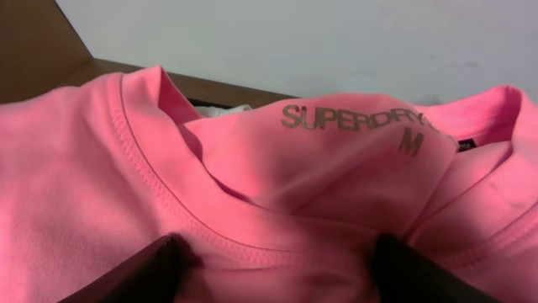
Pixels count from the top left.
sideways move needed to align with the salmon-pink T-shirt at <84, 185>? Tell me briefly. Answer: Roughly 6.7 centimeters to the left.
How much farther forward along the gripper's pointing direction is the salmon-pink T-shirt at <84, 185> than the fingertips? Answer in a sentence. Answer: That'd be 1.2 centimeters.
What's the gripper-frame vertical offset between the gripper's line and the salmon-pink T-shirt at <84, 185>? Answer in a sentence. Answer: Go 1.8 centimeters up.
